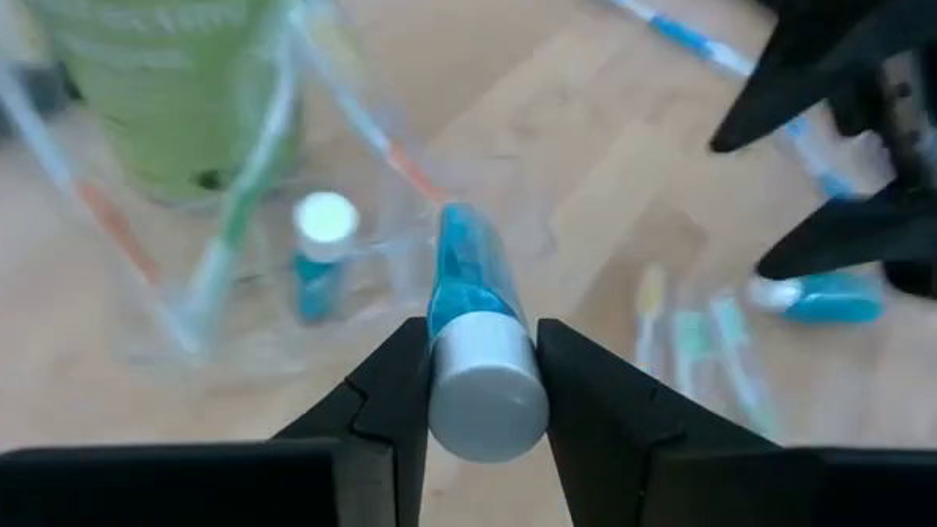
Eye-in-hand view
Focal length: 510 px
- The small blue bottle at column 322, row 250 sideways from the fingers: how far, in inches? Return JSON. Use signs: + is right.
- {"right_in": -2.1}
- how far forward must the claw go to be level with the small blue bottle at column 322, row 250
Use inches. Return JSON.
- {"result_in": 3.3}
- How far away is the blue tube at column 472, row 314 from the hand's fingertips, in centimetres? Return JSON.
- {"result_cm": 1.2}
